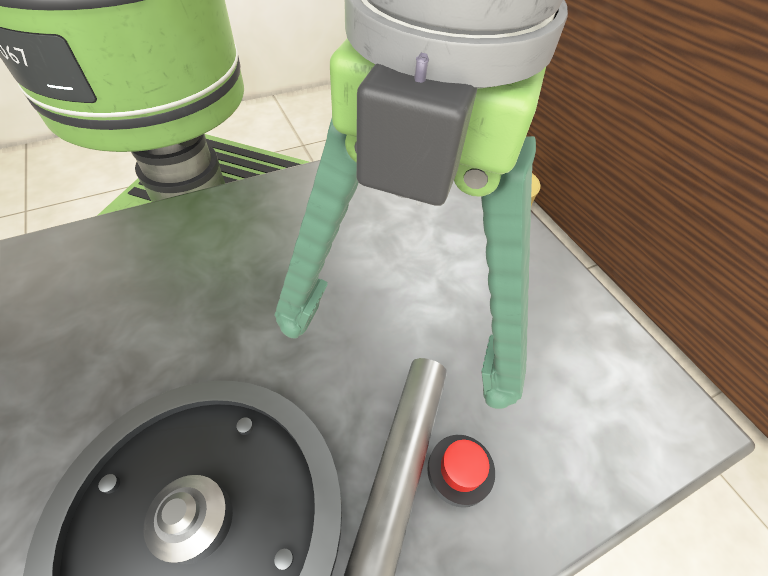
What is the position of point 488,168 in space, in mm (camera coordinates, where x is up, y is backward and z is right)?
(42, -146, 37)

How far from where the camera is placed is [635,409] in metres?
0.507

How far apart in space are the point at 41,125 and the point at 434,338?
7.668 feet

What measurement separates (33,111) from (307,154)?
4.067 feet

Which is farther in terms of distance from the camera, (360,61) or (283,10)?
(283,10)

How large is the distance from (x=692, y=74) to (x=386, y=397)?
4.257ft

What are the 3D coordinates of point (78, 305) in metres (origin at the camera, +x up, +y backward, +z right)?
(-0.023, -0.555, -0.405)

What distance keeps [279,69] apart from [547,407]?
91.26 inches

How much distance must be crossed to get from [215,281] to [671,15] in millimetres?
1396

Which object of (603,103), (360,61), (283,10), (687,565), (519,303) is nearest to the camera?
(360,61)

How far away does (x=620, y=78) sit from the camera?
53.15 inches

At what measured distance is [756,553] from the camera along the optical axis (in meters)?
1.126

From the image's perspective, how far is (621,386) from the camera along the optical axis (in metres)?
0.524

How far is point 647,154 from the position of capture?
1.352 metres

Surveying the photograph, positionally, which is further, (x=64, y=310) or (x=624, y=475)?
(x=64, y=310)

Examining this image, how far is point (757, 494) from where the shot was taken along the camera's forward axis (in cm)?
121.5

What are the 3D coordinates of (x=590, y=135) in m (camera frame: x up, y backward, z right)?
(0.554, -1.522, 0.750)

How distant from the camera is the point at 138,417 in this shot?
0.446m

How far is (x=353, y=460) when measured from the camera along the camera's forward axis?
17.96 inches

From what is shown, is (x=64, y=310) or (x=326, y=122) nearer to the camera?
(x=64, y=310)

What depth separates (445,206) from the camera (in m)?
0.702

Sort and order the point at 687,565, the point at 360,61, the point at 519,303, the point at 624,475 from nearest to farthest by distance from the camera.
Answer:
1. the point at 360,61
2. the point at 519,303
3. the point at 624,475
4. the point at 687,565

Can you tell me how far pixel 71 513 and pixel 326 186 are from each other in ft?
1.394
